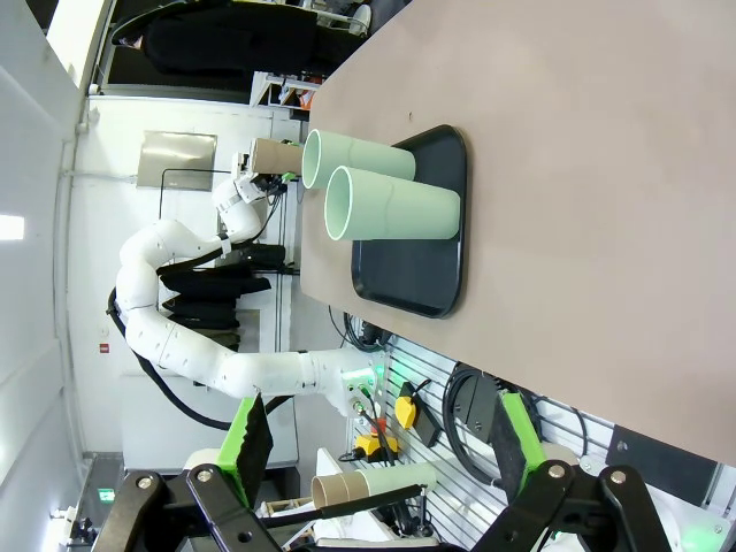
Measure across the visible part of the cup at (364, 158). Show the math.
Physical size ≈ 17.1 cm
Endpoints: (303, 158), (414, 158)
Size in pixels = 414 - 303 = 111 px
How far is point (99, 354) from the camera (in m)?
3.68
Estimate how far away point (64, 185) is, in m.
3.15
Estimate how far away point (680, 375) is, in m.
0.26
